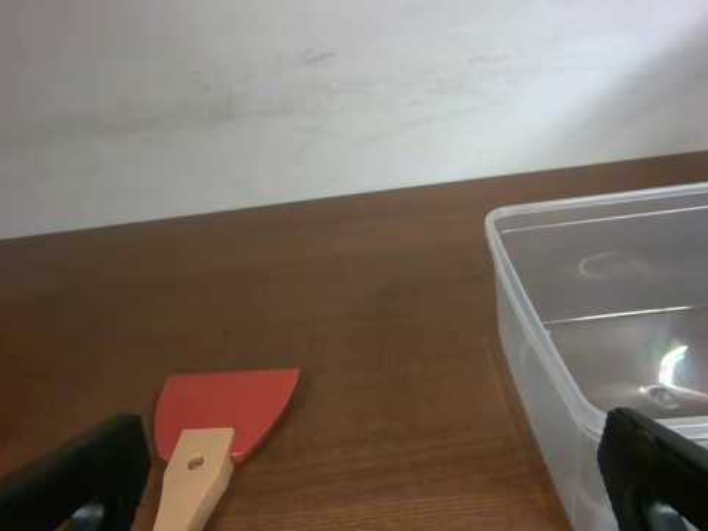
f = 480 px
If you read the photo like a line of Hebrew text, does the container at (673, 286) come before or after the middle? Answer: before
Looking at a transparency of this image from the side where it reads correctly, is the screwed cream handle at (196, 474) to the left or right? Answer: left
